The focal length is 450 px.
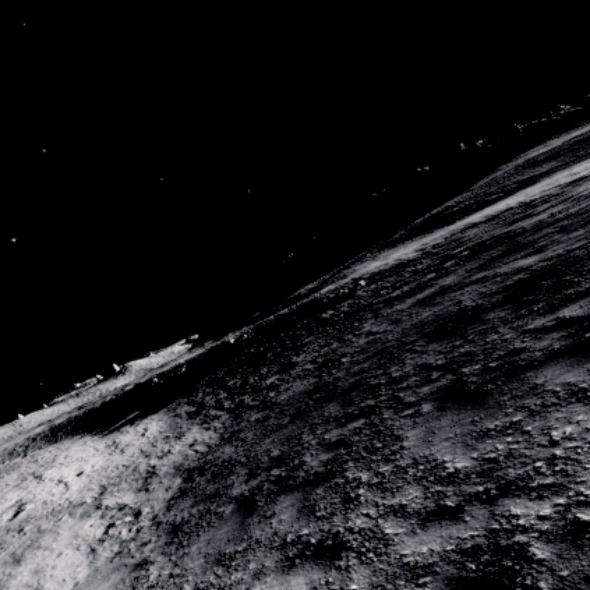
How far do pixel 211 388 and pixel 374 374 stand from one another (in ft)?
57.1

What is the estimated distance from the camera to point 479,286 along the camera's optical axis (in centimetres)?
1287

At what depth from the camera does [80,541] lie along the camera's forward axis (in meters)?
11.3

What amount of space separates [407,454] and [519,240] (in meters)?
12.1

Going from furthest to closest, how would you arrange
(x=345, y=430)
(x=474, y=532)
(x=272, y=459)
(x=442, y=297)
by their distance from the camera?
1. (x=442, y=297)
2. (x=272, y=459)
3. (x=345, y=430)
4. (x=474, y=532)

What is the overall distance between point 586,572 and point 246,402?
16.8 m

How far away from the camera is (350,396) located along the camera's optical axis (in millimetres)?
10407

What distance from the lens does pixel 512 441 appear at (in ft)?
15.4

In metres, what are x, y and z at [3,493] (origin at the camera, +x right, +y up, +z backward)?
(-16.13, -11.01, -23.39)

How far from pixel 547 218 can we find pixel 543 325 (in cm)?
1131

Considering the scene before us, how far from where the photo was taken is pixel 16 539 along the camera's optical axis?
13.5 metres

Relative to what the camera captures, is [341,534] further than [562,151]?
No

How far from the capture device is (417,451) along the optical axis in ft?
19.0

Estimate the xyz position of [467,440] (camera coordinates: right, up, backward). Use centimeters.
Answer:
(204, -174, -530)

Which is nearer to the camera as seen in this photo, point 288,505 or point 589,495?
point 589,495

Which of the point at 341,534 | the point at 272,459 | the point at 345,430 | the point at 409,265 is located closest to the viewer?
the point at 341,534

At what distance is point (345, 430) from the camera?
27.7 feet

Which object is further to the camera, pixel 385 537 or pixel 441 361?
pixel 441 361

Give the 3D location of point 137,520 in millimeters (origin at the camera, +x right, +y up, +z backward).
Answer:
(-4243, -6097, -11476)

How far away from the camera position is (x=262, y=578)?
4.98 metres

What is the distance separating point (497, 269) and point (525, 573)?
1171cm

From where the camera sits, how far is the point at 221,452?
13.3 m

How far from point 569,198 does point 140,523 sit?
19.3 meters
